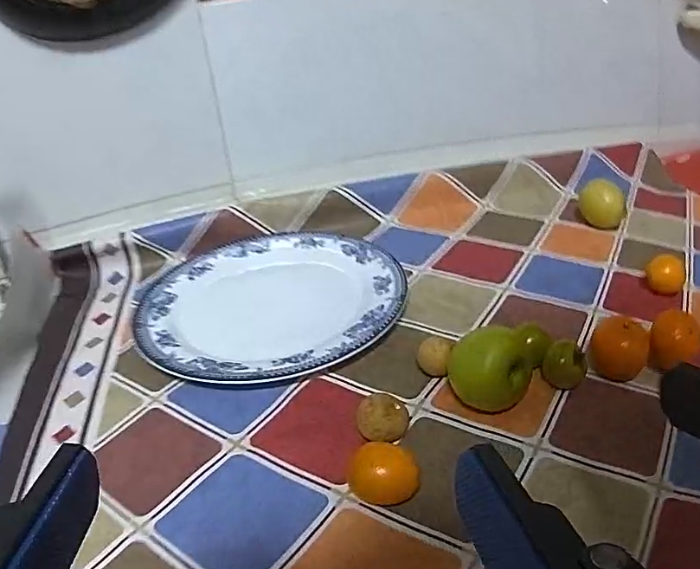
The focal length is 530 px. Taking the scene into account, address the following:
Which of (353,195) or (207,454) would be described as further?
(353,195)

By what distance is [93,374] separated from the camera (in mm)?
365

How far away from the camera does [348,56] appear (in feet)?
1.645

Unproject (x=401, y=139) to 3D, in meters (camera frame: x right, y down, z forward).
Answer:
(0.057, -0.155, 0.559)

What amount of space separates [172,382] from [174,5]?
0.343 metres

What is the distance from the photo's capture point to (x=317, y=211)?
53.0 centimetres

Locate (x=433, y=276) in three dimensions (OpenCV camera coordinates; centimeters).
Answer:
(7.1, -0.7, 44.8)

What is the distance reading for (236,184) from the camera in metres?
0.532

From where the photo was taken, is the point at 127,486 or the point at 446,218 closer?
the point at 127,486

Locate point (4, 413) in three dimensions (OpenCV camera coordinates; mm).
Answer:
(-261, 98, 334)

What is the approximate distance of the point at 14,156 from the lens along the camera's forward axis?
1.462 feet

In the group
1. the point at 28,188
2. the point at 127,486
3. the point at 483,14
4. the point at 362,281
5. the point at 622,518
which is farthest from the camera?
the point at 483,14

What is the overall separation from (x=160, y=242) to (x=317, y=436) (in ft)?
0.964

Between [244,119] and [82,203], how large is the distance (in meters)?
0.187

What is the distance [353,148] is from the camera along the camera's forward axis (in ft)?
1.801

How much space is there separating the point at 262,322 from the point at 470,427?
18.4cm

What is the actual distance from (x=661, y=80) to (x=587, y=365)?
1.768 feet

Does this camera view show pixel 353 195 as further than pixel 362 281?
Yes

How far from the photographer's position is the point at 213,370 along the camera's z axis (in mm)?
340

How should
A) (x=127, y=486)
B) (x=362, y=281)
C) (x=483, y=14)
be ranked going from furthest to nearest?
(x=483, y=14) > (x=362, y=281) > (x=127, y=486)

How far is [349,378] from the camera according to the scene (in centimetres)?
34.2

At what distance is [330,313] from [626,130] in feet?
1.663

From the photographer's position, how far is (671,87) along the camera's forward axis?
62.3 cm
